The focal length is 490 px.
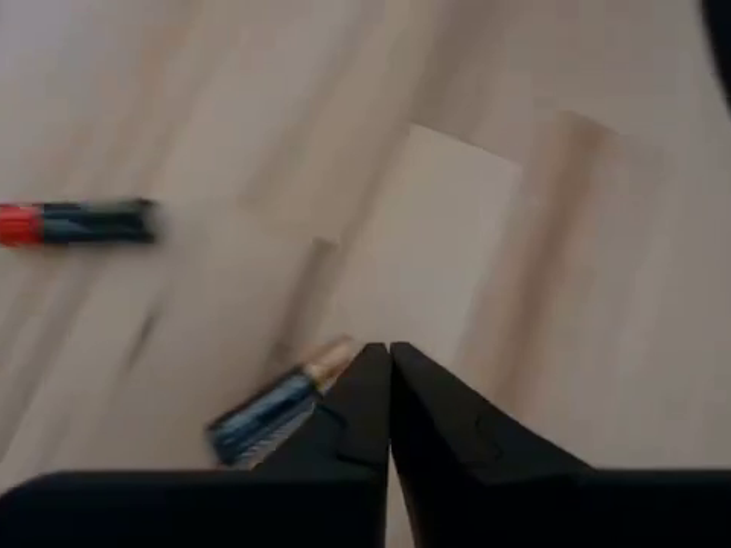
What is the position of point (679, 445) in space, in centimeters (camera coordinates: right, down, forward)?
(9.4, 5.1, 15.1)

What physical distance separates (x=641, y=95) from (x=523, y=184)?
5.8 cm

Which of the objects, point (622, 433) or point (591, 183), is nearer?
point (622, 433)

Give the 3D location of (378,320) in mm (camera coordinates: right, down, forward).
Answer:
(4, 15, 155)

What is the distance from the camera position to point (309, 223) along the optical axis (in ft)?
0.529

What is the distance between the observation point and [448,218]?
165 millimetres

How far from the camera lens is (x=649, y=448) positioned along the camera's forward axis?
0.150 m

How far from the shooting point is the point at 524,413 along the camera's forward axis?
0.492 feet

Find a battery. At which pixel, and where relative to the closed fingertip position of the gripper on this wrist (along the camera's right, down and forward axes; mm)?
[276, 414], offset (-30, 20, 30)

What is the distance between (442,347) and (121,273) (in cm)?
10.4

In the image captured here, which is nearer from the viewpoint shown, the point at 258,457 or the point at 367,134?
the point at 258,457

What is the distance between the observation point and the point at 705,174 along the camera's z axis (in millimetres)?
174

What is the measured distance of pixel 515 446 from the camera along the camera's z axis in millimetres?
62

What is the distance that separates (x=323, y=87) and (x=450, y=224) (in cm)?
6.6

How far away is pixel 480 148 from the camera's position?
172 millimetres

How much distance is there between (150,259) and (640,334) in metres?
0.157

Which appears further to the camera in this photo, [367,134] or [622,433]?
[367,134]

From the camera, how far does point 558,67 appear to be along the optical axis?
7.16 inches
